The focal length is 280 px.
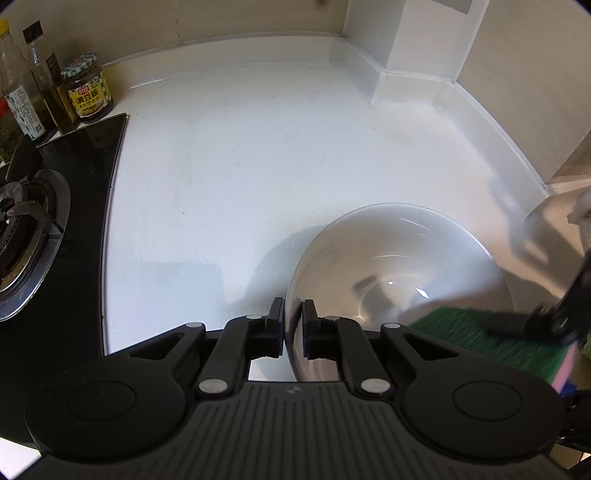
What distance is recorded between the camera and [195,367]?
7.6cm

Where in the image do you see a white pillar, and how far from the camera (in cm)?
(410, 40), 27.1 cm

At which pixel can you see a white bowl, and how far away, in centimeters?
(399, 265), 19.9 centimeters

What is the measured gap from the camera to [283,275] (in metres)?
0.22

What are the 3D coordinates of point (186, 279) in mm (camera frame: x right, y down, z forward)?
(-92, 27, 211)

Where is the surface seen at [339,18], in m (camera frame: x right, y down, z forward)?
(0.071, -0.391, 0.339)

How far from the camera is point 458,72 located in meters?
0.32

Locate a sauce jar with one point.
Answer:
(87,88)

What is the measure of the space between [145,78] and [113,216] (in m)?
0.27

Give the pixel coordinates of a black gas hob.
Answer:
(48, 206)

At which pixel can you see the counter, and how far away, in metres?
(228, 154), 0.278 metres

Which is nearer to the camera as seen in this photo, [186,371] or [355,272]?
[186,371]

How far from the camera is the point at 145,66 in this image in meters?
0.31

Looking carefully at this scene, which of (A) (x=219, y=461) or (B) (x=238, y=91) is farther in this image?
(B) (x=238, y=91)

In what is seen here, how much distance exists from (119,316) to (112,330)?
1.4cm

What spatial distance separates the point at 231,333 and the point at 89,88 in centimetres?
39.9

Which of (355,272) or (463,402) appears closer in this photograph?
(463,402)

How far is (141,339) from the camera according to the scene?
0.599ft

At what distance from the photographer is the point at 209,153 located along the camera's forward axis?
0.908 feet

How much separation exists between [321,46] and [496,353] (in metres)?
0.49

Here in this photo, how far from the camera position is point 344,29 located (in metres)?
0.36

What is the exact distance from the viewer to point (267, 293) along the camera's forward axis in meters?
0.21
